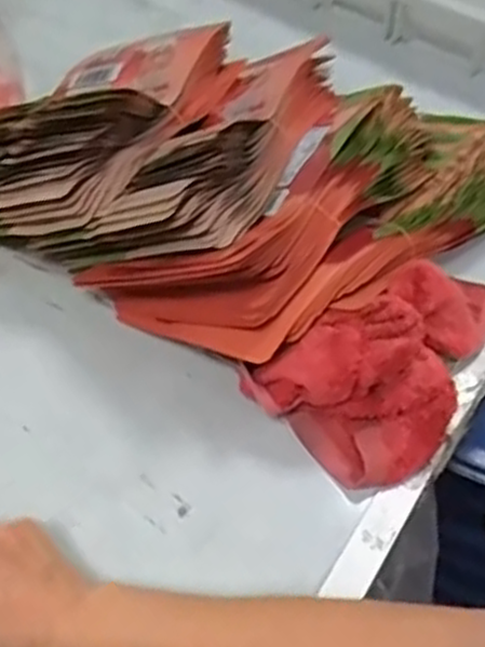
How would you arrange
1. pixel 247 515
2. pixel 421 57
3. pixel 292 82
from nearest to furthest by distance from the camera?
pixel 247 515, pixel 292 82, pixel 421 57

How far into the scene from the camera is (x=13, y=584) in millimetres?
422

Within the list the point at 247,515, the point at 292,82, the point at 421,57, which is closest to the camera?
the point at 247,515

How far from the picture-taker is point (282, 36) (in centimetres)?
87.6

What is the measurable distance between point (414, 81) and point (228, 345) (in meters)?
0.471

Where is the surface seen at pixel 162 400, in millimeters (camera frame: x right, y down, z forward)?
(-56, 54, 573)

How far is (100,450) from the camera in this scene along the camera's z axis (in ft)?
1.780

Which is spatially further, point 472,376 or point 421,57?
point 421,57

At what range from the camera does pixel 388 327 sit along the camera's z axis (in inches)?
21.18

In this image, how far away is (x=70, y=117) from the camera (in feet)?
2.037

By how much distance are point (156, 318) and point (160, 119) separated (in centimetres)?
16.7

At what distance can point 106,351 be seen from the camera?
596 millimetres

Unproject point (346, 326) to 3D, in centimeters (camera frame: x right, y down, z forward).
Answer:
(6.8, 0.2, 53.4)

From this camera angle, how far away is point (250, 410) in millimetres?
568

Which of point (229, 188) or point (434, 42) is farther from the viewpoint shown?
point (434, 42)

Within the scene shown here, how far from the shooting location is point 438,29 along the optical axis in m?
0.877

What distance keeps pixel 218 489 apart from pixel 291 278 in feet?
0.481

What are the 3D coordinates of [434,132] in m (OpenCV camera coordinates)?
(0.155, -0.154, 0.658)

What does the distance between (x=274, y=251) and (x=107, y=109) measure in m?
0.184

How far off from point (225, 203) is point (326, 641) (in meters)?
0.297

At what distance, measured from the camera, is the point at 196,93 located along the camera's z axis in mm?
685

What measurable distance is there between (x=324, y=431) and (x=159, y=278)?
153mm

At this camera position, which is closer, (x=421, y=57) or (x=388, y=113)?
(x=388, y=113)
